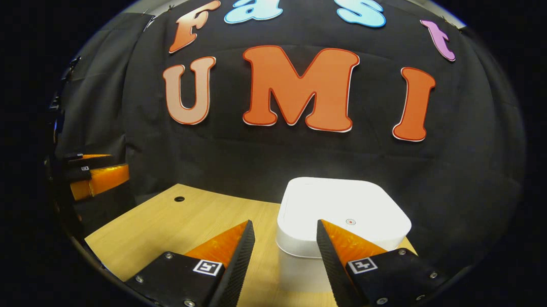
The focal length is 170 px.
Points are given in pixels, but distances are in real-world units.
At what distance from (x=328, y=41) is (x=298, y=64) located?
135 millimetres

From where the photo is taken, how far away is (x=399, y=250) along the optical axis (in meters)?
0.059

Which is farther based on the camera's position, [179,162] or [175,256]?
[179,162]

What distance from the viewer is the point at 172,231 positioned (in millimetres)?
435

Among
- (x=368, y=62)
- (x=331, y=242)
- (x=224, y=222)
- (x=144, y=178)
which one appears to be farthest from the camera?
(x=144, y=178)

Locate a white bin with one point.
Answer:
(335, 200)

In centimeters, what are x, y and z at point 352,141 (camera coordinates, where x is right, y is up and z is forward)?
(25.5, 4.4, 47.8)

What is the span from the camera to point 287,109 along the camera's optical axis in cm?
48.5

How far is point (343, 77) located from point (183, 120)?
2.055 ft

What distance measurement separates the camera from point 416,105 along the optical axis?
1.179 ft

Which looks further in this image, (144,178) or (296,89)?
(144,178)

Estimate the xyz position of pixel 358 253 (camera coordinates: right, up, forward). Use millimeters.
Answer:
(55, -76, 77)

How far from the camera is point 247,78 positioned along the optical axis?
47.0 cm

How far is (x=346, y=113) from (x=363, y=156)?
17.9 cm

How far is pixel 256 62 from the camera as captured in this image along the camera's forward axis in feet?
1.434

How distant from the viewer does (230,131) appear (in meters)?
0.570

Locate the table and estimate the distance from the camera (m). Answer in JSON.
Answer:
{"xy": [179, 225], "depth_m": 0.477}

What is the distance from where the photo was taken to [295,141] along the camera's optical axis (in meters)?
0.526

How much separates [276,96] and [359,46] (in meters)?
0.332
